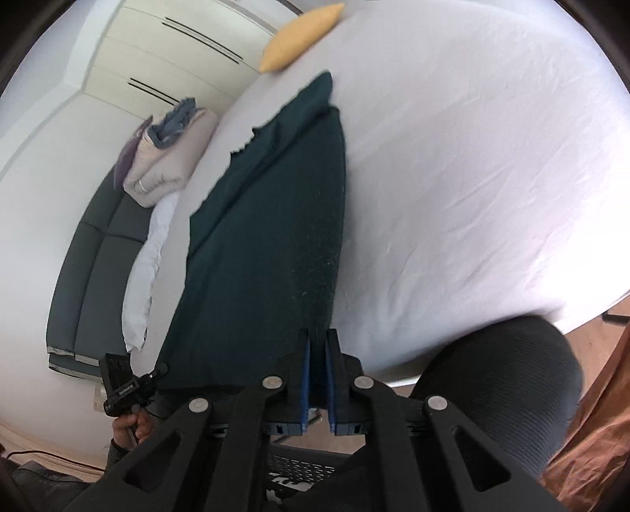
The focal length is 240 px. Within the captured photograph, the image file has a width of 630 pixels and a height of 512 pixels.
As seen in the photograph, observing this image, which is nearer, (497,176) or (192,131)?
(497,176)

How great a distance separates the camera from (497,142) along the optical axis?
103 mm

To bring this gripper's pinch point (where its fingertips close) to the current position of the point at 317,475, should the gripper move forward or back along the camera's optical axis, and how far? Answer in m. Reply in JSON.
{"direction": "forward", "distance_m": 0.107}

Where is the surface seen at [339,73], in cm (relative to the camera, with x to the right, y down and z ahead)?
(3.8, -33.5, 30.7)

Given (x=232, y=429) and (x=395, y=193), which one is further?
(x=395, y=193)

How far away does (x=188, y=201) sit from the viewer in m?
0.85

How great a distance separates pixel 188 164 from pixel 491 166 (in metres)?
1.34

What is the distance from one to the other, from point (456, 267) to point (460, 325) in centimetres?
3.1

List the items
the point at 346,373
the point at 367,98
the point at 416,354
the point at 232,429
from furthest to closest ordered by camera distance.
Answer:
the point at 367,98, the point at 416,354, the point at 346,373, the point at 232,429

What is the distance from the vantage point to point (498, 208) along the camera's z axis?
0.10 meters

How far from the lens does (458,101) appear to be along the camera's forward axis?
0.13 meters

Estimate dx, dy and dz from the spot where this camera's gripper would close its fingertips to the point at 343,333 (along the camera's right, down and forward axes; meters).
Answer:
(0.016, 0.004, 0.027)

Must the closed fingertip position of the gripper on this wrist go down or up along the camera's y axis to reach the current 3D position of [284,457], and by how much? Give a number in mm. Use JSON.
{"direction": "down", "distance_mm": 243}

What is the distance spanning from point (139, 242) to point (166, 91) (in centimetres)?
164.0

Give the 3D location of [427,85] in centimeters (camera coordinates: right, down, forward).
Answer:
(10.3, -17.4, 15.8)

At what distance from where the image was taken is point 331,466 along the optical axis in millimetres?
237

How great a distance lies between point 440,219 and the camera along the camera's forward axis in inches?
4.92

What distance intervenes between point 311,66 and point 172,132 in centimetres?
94.7

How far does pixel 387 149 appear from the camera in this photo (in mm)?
172

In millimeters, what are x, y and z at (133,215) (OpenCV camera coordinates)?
(-1216, -375, 1238)

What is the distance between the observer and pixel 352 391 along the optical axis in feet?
0.25

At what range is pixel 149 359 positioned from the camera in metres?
0.66

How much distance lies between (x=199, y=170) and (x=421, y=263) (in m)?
1.10

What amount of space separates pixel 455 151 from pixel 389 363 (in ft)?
0.47

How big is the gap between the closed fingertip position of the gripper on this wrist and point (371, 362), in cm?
4.3

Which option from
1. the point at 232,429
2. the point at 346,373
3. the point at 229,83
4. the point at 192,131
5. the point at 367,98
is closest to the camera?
the point at 232,429
